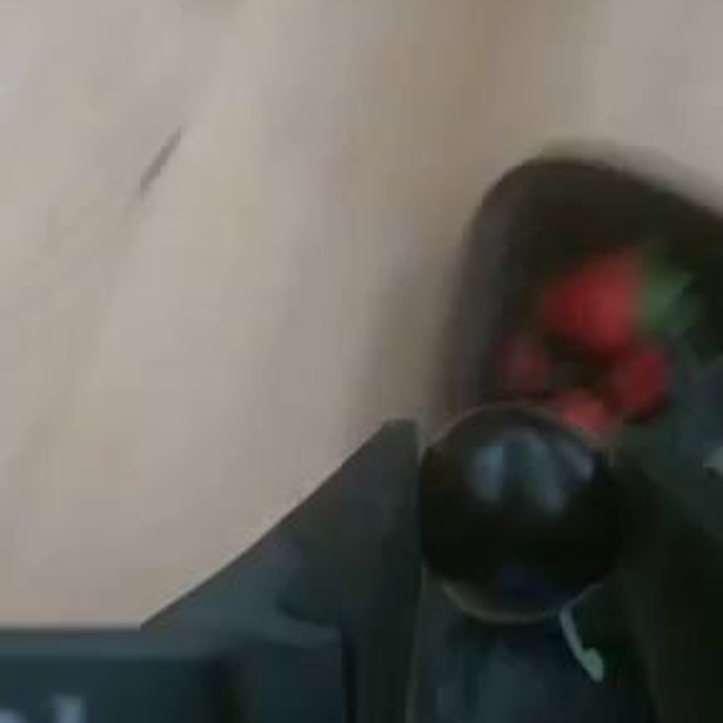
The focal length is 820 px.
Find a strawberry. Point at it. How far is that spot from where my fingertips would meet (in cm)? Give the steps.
Where the fingertips would meet: at (498, 473), depth ≈ 10.9 cm
Strawberry: at (613, 297), depth ≈ 28.5 cm
Ahead = object depth - fingertip depth = 28.5 - 10.9 = 17.6 cm
Right of the fingertips ≈ 5.7 cm
Down from the fingertips ≈ -3.2 cm
Straight-line distance = √(ahead² + right² + down²) = √(17.6² + 5.7² + (-3.2)²) = 18.8 cm
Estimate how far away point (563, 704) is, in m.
0.252
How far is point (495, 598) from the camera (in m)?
0.099
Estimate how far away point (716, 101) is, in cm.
37.9
